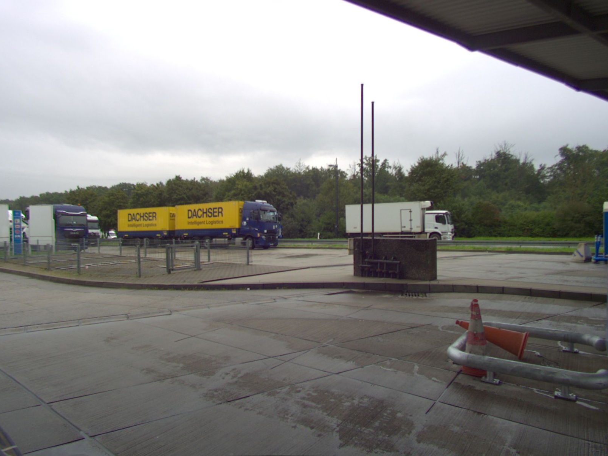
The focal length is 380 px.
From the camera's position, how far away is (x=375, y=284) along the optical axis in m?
9.51

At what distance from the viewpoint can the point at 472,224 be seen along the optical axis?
42937 millimetres

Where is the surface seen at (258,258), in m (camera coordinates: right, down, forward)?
(-2.56, 1.66, 21.06)

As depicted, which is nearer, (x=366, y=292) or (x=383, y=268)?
(x=366, y=292)

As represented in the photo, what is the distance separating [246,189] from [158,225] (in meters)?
18.7

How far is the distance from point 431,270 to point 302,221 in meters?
44.0

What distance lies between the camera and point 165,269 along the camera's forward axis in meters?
12.8

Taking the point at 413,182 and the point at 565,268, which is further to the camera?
the point at 413,182

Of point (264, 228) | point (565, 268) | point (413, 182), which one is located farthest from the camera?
point (413, 182)

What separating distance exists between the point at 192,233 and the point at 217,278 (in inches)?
965

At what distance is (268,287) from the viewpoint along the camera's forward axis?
9507mm

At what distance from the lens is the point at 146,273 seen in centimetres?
1139

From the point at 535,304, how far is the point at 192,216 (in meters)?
30.3

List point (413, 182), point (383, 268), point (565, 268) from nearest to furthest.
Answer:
1. point (383, 268)
2. point (565, 268)
3. point (413, 182)

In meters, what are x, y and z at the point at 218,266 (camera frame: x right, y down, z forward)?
(-3.16, 1.38, 13.75)

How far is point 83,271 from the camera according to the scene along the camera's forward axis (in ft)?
41.9

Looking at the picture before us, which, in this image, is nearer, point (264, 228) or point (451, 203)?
point (264, 228)

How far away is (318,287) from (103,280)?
626 centimetres

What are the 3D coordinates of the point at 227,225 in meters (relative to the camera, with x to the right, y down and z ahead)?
(-6.53, -0.22, 31.88)

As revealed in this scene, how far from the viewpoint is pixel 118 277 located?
36.6 feet

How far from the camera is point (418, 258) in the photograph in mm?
9894

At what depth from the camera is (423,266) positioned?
9.83 m

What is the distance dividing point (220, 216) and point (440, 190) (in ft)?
81.3
